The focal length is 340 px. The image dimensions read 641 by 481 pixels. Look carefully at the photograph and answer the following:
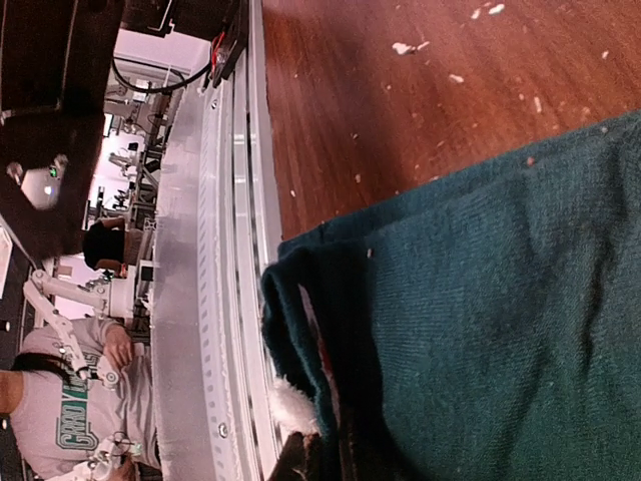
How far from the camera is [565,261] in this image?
1.97 inches

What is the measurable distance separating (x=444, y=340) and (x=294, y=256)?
0.161 feet

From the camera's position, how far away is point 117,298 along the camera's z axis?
808mm

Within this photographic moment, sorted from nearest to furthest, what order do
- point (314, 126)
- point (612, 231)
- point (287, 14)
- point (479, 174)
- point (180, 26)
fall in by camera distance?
point (612, 231) → point (479, 174) → point (314, 126) → point (287, 14) → point (180, 26)

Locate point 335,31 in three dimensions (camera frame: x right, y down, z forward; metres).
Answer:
(0.005, -0.097, 0.140)

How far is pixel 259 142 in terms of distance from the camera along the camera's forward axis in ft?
0.661

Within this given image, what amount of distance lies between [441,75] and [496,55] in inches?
0.74

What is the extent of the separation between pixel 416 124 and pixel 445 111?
0.036ft

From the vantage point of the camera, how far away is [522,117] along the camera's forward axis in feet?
0.213

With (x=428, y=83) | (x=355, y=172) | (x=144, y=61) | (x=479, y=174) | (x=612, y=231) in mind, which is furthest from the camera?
(x=144, y=61)

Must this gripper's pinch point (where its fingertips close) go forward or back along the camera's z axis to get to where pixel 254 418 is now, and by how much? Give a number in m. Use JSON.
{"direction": "forward", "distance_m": 0.067}

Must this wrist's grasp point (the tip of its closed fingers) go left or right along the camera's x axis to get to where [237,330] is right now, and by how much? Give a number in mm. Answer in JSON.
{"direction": "left", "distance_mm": 52}

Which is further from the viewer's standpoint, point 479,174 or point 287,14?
point 287,14

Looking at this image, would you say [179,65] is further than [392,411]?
Yes

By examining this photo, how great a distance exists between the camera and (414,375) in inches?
2.88

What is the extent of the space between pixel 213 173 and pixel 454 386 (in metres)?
0.254

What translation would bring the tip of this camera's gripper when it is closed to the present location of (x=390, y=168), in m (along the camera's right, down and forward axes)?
(0.018, -0.076, 0.009)

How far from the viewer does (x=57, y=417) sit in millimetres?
590

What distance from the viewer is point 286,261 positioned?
0.097 metres

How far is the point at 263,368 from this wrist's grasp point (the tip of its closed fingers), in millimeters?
71

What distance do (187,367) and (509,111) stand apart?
0.313 meters

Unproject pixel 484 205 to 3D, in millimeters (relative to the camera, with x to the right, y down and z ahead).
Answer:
(33, -7, 64)

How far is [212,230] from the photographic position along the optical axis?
248mm

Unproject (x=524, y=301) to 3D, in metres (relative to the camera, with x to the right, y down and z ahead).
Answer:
(0.037, 0.012, 0.055)

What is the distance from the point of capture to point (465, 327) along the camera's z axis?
0.064 metres

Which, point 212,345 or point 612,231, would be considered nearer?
point 612,231

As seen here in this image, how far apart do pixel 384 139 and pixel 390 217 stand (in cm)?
3.0
